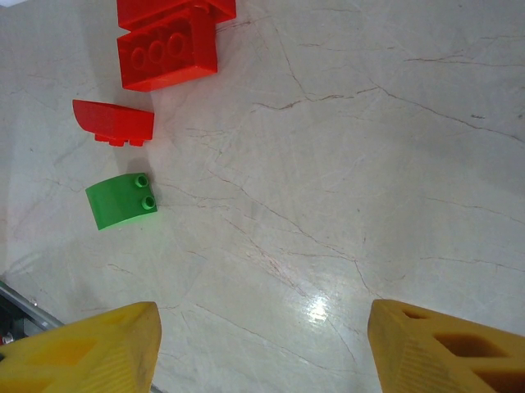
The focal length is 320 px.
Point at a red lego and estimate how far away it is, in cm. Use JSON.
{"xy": [116, 124], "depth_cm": 20.4}
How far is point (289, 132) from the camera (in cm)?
17.6
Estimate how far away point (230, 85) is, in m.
0.19
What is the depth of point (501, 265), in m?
0.13
